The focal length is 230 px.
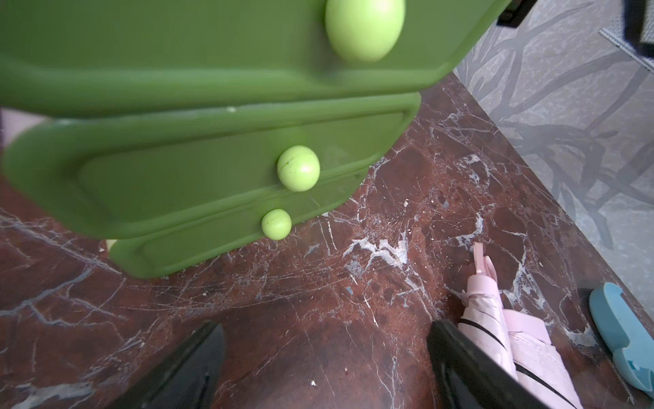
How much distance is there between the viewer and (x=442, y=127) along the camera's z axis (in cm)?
46.0

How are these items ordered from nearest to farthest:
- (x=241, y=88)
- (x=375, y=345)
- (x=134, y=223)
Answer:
(x=241, y=88) → (x=134, y=223) → (x=375, y=345)

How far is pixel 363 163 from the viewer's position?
7.20 inches

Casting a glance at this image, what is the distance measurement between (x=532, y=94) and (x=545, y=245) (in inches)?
14.86

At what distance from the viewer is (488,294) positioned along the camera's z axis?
232 mm

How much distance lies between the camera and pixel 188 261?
0.569 feet

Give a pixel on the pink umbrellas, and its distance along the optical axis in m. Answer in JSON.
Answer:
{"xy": [484, 311], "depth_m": 0.221}

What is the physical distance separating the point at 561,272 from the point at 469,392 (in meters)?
0.44

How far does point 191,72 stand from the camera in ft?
0.23

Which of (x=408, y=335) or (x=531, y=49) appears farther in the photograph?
(x=531, y=49)

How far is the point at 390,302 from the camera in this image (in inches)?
9.29

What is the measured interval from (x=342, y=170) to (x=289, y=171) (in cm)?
6.2

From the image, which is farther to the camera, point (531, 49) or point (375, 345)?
point (531, 49)

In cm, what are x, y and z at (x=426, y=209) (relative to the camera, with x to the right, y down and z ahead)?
(14.3, 0.8, 32.5)

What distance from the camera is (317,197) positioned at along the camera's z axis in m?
0.20

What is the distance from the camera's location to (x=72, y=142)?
0.07 m

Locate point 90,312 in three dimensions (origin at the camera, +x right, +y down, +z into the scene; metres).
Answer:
(-0.160, 0.069, 0.155)

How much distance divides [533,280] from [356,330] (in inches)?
11.78
